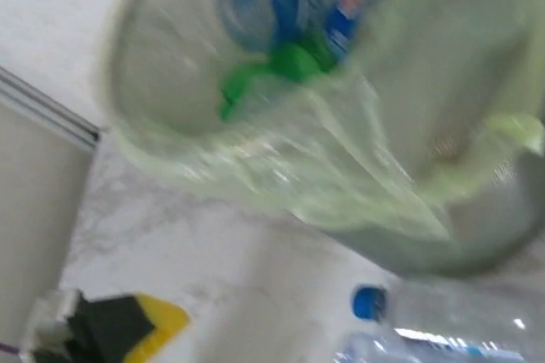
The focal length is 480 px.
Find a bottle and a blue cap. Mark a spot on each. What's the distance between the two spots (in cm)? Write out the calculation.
Bottle: at (502, 321), depth: about 38.4 cm
Blue cap: at (368, 299), depth: about 41.1 cm
Difference across the image: about 10.5 cm
Depth difference = 41.1 - 38.4 = 2.7 cm
Total distance = sqrt(difference across the image^2 + depth difference^2) = sqrt(10.5^2 + 2.7^2) = 10.8 cm
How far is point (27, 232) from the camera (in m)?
0.810
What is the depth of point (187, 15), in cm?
35.5
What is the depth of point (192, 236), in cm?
63.3
